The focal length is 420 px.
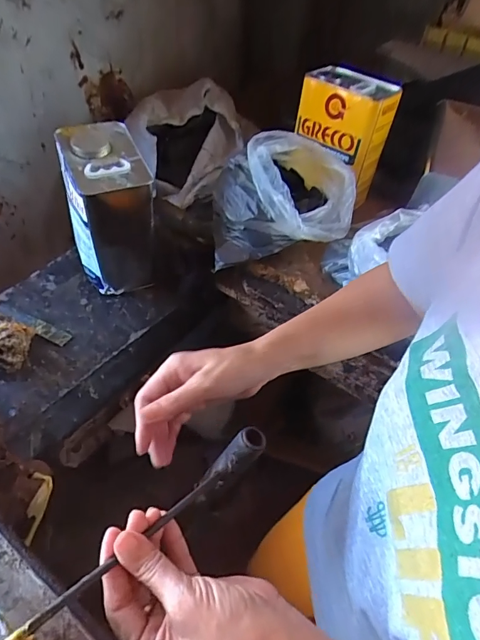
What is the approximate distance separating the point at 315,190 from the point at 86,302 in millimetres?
484

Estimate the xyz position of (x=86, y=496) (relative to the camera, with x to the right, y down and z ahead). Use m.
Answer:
(-0.454, 0.520, 1.230)

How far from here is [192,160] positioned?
3.708ft

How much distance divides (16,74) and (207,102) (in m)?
0.458

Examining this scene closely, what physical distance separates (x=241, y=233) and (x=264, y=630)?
1.846 ft

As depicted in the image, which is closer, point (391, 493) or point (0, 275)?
point (391, 493)

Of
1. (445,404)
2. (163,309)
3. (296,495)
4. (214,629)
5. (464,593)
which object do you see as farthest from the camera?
(296,495)

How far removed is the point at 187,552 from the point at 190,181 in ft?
3.049

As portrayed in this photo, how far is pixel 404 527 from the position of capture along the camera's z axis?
0.270m

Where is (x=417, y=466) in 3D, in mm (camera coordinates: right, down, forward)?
(116, 96, 271)

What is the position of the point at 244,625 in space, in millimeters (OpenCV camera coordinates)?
(3, 176, 240)

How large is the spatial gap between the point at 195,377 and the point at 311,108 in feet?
2.182

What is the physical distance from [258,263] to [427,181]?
0.332 m

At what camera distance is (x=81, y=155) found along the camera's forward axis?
1.982ft

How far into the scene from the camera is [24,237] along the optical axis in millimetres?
1035

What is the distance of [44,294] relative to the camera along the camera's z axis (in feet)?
2.357

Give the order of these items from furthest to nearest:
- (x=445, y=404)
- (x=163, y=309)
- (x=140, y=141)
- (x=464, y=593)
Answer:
(x=140, y=141) > (x=163, y=309) > (x=445, y=404) > (x=464, y=593)

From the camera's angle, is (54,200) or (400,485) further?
(54,200)

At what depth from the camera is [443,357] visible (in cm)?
27.7

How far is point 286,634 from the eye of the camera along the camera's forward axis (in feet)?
0.805

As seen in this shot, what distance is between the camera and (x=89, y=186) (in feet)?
1.865

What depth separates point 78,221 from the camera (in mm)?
633

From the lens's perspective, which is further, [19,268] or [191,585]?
[19,268]
